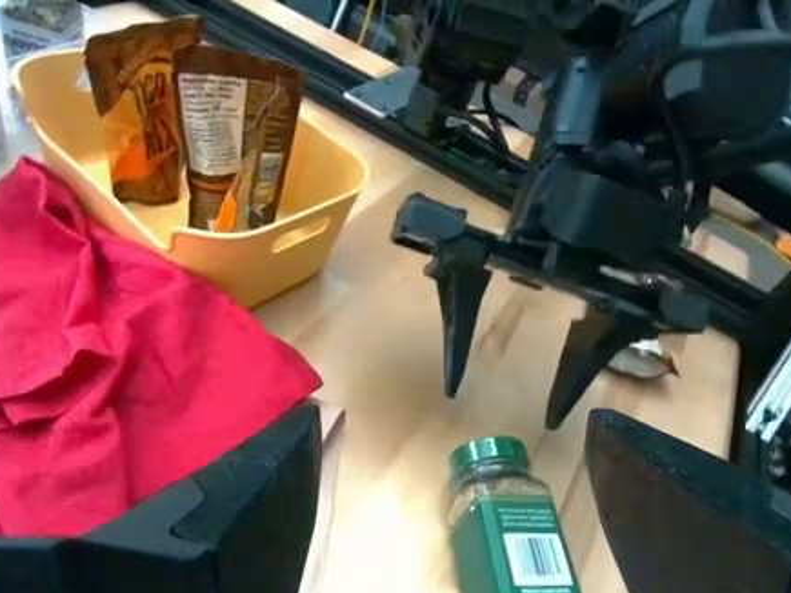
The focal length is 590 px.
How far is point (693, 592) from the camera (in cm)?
7.3
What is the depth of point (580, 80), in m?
0.315
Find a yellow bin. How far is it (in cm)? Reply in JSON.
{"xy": [262, 261], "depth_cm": 33.7}
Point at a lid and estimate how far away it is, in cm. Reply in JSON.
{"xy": [488, 452], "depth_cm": 30.4}
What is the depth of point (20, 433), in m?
0.262
